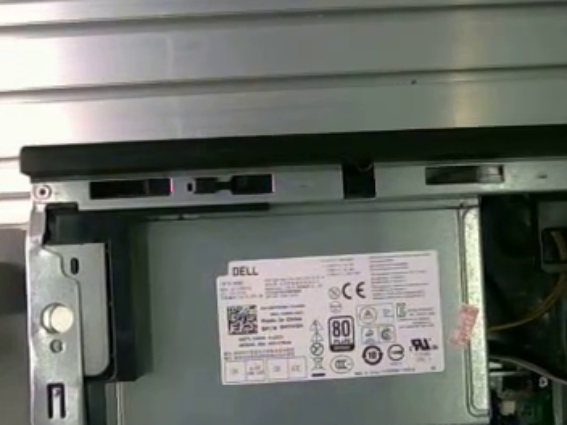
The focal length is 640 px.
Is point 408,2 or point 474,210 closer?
point 474,210

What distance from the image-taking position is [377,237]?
22.2cm

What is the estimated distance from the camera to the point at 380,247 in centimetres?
22.2

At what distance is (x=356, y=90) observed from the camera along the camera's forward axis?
38.9 centimetres

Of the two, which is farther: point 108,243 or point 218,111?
point 218,111

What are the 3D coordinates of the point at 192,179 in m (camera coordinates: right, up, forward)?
(-0.030, 0.011, 0.210)

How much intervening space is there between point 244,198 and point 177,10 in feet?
0.706

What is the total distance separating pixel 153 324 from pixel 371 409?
80 millimetres

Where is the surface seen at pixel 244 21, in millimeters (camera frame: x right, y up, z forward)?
(-24, 114, 387)

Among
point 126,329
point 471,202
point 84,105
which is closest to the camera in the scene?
point 126,329

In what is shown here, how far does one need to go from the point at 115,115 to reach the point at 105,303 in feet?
0.654

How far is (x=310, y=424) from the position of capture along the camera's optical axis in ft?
0.707

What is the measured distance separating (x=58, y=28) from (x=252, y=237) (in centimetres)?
23.3

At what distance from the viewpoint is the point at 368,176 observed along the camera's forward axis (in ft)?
0.704

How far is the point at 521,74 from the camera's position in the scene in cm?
39.8

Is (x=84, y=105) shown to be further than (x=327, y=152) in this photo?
Yes

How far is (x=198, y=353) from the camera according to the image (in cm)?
21.4

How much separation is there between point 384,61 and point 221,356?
240mm

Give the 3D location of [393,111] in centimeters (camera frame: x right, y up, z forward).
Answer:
(6.6, 6.0, 39.0)

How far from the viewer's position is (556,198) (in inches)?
8.99

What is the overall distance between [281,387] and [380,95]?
22.5 centimetres

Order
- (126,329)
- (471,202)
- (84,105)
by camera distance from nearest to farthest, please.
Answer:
(126,329), (471,202), (84,105)

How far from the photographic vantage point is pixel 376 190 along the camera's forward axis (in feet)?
0.703
